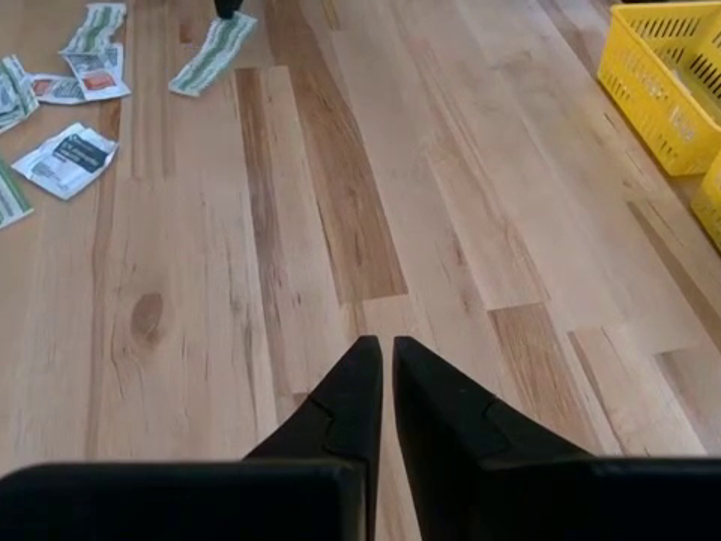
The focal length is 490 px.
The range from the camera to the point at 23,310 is two hundred sixty-five millimetres.
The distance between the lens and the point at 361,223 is three hundred twenty-three millimetres.
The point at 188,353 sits two hundred sixty-three millimetres from the camera.
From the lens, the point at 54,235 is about two hundred ninety-three millimetres away.
